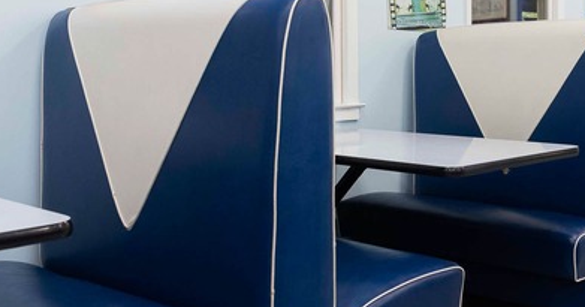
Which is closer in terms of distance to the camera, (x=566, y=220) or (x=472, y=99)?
(x=566, y=220)

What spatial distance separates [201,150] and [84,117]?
58 centimetres

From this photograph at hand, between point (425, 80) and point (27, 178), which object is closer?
point (27, 178)

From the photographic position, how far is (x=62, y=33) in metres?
2.46

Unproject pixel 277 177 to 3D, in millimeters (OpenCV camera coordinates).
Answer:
(-29, 51, 1711)

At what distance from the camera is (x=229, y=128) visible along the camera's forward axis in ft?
5.88

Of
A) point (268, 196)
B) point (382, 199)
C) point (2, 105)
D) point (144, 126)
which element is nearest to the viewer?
point (268, 196)

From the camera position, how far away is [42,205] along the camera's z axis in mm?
2569

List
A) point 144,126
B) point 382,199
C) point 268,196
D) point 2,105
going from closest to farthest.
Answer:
point 268,196
point 144,126
point 2,105
point 382,199

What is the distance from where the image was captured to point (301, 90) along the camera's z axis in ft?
5.69

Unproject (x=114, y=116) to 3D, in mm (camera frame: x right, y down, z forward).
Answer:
(-465, -102, 2155)

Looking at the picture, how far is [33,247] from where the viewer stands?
2706mm

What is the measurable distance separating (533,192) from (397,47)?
3.63 ft

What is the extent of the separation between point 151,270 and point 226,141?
0.41 meters

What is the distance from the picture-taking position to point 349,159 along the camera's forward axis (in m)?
2.41

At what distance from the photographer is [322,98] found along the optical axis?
1.78m

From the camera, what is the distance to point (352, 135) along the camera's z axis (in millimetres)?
3128

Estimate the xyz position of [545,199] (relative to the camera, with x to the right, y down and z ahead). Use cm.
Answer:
(100, 19, 299)

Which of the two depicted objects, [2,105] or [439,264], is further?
[2,105]

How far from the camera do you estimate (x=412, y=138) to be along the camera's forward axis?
2.99 meters

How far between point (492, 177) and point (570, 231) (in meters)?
0.63

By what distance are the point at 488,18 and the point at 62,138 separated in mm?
2773

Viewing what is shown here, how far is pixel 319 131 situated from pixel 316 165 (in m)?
0.08
